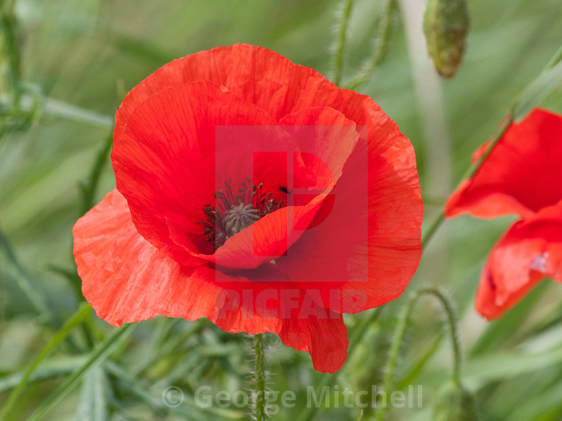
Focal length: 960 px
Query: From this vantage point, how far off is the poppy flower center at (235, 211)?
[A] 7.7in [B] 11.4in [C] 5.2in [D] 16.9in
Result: [A] 7.7in
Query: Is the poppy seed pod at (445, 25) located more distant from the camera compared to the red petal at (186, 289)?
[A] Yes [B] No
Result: [A] Yes
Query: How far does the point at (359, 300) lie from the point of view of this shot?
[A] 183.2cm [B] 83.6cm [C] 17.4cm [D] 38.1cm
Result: [C] 17.4cm
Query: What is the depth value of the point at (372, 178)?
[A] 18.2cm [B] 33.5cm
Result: [A] 18.2cm
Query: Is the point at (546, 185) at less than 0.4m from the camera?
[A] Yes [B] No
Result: [A] Yes
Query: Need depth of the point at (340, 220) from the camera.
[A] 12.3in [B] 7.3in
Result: [B] 7.3in
